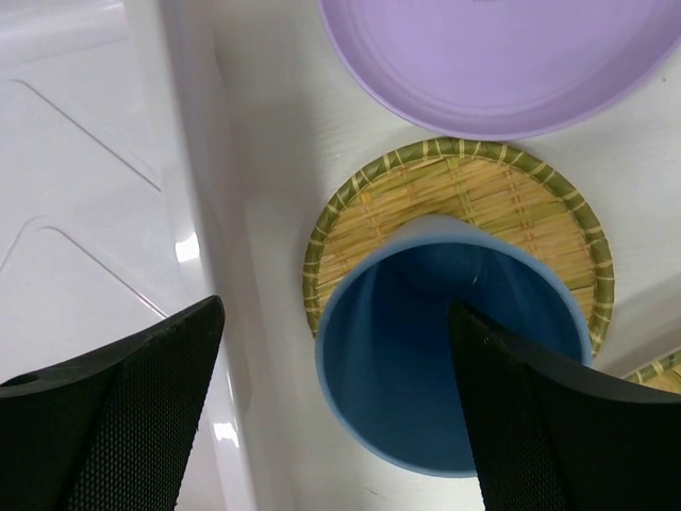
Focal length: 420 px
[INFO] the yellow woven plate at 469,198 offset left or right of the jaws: Right: 74 mm
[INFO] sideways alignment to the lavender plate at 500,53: Right: 89 mm
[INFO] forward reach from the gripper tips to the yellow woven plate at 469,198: 98 mm
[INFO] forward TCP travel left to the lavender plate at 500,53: 153 mm
